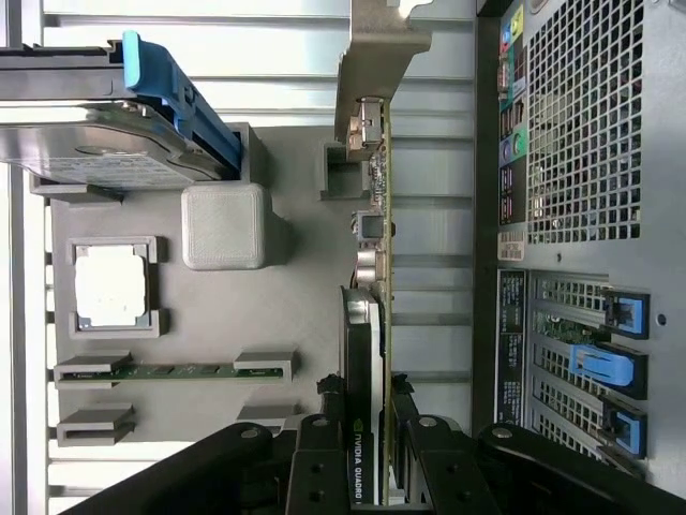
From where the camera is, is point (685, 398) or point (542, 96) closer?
point (685, 398)

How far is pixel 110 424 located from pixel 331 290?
0.527ft

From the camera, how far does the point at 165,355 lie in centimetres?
28.2

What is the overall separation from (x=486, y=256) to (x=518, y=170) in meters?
0.06

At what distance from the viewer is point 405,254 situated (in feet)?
0.94

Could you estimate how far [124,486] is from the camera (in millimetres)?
78

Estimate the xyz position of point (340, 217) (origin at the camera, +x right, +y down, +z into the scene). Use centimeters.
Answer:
(-0.1, -3.0, 28.1)

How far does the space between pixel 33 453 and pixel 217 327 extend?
0.522ft

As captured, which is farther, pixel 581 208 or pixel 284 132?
pixel 284 132

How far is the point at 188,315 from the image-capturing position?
0.28m

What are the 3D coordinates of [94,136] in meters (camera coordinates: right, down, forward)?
(-0.089, -0.045, 0.150)

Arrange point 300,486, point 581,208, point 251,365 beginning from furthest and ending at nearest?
point 251,365 → point 581,208 → point 300,486

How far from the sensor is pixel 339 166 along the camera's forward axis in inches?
10.71

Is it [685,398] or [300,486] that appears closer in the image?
[300,486]

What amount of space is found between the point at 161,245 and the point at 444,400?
218mm

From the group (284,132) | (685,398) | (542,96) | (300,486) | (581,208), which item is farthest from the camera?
(284,132)

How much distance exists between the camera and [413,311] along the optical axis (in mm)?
289

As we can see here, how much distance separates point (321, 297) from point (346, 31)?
0.18 metres

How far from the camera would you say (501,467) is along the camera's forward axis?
94 mm

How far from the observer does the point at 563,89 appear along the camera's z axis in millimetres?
197

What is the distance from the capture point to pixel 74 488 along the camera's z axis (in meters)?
0.29

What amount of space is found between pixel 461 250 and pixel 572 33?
0.14 metres

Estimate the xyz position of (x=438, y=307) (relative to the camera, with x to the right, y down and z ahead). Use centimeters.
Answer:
(6.6, 3.0, 28.8)
